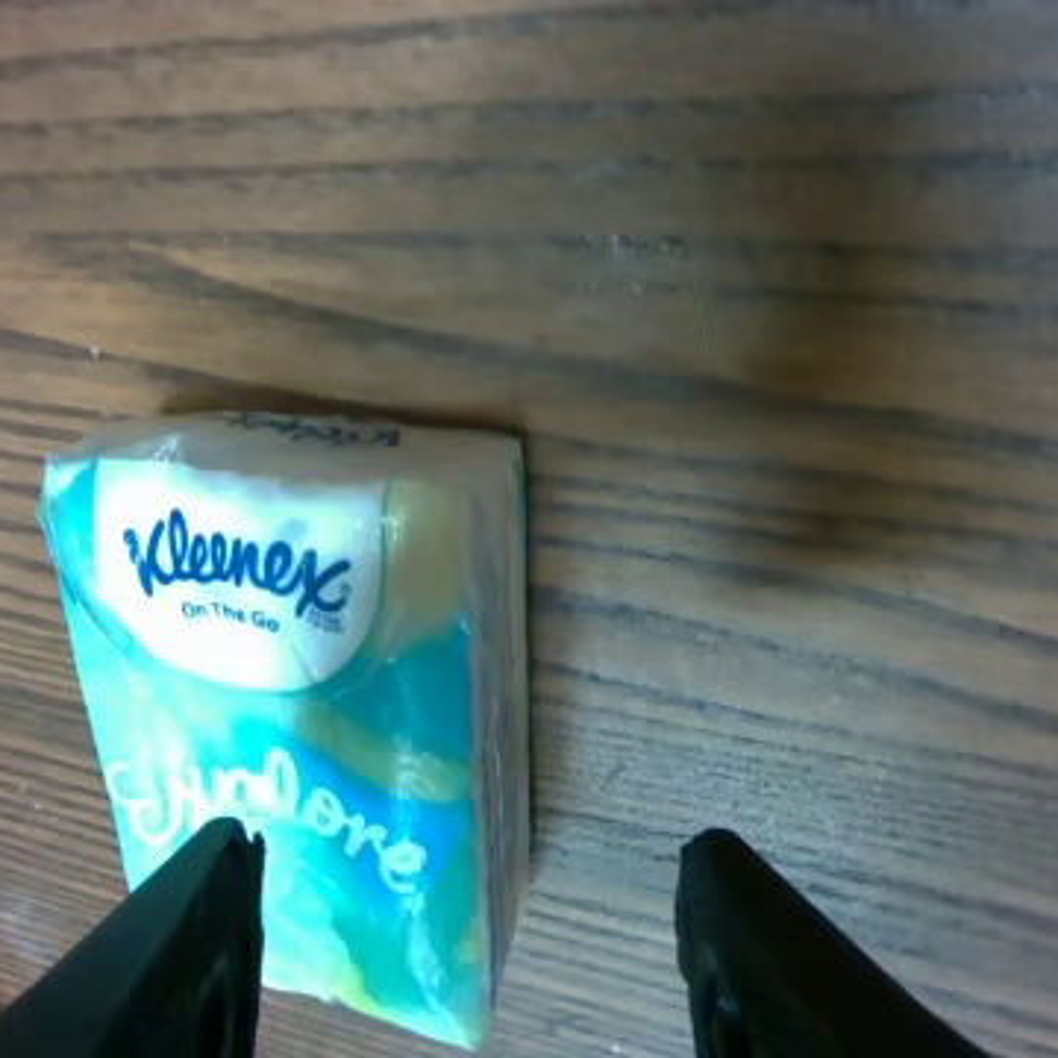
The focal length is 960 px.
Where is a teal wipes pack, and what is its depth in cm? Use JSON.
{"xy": [286, 548], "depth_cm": 10.0}
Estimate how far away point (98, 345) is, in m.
0.13
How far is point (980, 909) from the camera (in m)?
0.12
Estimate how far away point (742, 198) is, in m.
0.10
